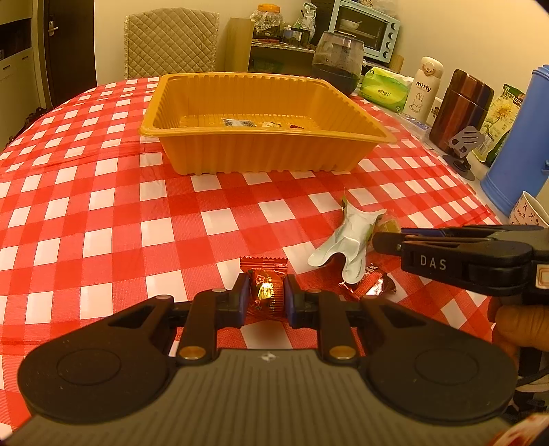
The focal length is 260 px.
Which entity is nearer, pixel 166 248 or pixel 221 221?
pixel 166 248

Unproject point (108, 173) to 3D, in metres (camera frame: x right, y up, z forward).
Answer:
(-0.176, 0.047, 0.241)

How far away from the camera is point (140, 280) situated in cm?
16.5

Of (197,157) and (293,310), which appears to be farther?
(197,157)

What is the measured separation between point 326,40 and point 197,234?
55.7 centimetres

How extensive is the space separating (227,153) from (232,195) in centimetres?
4.1

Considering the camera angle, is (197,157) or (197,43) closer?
(197,157)

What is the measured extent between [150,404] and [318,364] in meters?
0.041

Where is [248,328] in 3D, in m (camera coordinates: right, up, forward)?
(-0.012, -0.072, 0.153)

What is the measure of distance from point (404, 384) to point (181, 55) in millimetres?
1246

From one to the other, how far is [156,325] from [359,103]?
24.75 inches

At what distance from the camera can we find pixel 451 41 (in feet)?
2.472

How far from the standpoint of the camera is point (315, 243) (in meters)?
0.217

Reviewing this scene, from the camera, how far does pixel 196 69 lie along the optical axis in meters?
1.006

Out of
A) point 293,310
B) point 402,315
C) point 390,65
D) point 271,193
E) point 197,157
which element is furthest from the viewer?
point 390,65

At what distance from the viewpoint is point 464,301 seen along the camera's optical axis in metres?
0.186

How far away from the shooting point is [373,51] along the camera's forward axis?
1.114 meters

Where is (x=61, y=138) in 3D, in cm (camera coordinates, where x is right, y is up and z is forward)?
(-32.0, 12.1, 28.6)

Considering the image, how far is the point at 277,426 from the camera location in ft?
0.120

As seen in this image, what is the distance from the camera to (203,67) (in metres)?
1.014

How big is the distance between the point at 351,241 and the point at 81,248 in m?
0.221

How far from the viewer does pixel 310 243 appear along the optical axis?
216mm

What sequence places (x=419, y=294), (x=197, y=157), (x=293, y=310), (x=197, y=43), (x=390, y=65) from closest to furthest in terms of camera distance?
1. (x=293, y=310)
2. (x=419, y=294)
3. (x=197, y=157)
4. (x=197, y=43)
5. (x=390, y=65)
